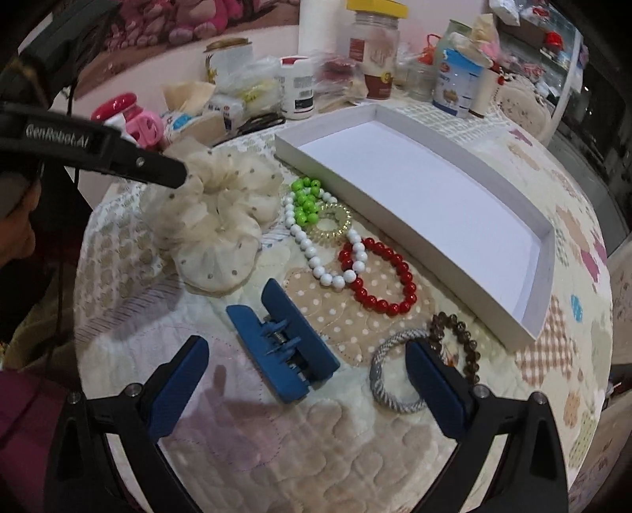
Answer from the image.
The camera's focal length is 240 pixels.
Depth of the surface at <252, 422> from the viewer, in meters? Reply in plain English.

Around 0.133 metres.

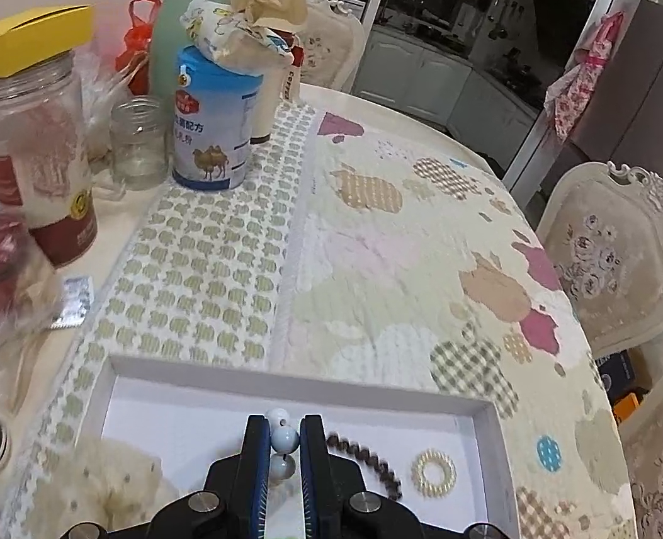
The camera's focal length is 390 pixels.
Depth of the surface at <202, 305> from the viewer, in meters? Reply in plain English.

Around 0.344 metres.

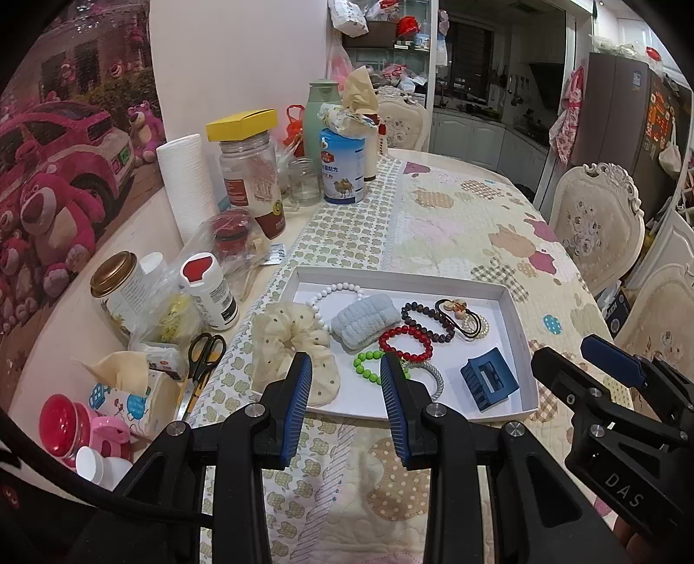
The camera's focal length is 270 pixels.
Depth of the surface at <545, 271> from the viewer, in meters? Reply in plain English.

Around 0.445 metres.

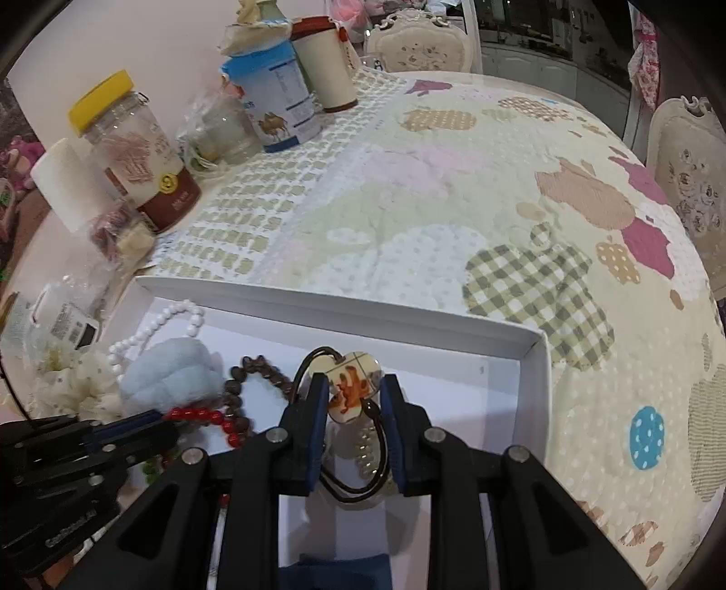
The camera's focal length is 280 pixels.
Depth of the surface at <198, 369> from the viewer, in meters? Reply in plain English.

Around 0.148 metres.

